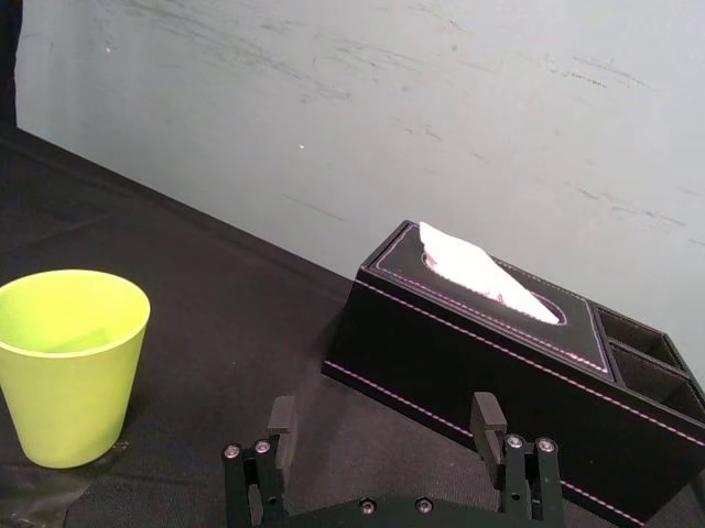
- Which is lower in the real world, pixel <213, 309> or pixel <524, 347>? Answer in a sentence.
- The one that's lower is pixel <213, 309>.
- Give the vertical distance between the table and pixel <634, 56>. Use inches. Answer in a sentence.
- Pixel <634, 56> is 11.9 inches above the table.
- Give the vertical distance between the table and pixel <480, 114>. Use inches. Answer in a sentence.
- Relative to the table, the height of pixel <480, 114> is 7.1 inches.
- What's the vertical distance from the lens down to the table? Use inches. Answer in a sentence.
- The lens's height over the table is 8.8 inches.
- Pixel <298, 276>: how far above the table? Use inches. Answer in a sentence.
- Relative to the table, the height of pixel <298, 276> is 0.0 inches.
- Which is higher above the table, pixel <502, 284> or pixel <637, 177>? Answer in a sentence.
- Of pixel <502, 284> and pixel <637, 177>, pixel <637, 177> is higher.
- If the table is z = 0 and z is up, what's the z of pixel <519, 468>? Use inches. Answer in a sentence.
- Measured up from the table, pixel <519, 468> is at 5.2 inches.
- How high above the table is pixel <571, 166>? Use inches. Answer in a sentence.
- Relative to the table, the height of pixel <571, 166> is 6.3 inches.
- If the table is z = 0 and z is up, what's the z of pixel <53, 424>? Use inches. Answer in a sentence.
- Measured up from the table, pixel <53, 424> is at 1.5 inches.
